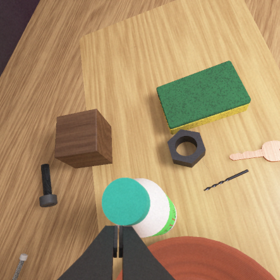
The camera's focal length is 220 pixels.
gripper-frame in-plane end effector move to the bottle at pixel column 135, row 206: 11 mm right; 15 mm up
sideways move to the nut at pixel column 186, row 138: 80 mm right
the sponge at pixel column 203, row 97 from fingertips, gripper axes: 99 mm right; 44 mm up; 166 mm forward
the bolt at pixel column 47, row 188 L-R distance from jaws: 99 mm left
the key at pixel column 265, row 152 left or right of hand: right
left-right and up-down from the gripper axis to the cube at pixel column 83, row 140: 43 mm left; 2 mm up
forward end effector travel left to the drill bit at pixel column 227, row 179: 107 mm
